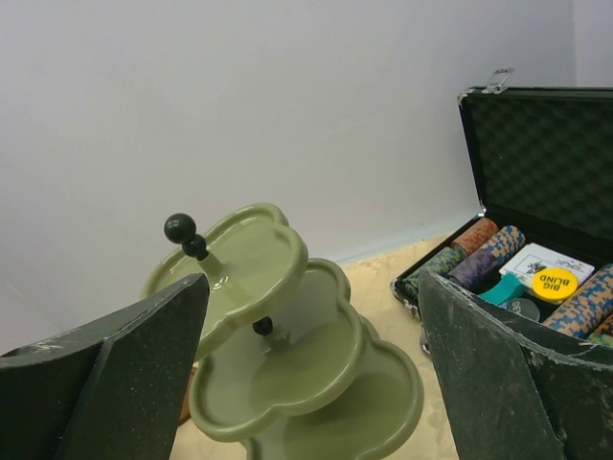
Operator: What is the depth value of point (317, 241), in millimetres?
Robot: The camera is 745 mm from point (317, 241).
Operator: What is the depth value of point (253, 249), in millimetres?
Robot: The camera is 396 mm from point (253, 249).
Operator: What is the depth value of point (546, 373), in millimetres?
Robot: The camera is 67 mm from point (546, 373).
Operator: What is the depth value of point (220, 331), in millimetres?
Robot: The camera is 314 mm from point (220, 331).
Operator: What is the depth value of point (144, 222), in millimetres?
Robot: The camera is 741 mm from point (144, 222).
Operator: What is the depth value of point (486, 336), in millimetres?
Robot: The camera is 90 mm from point (486, 336).
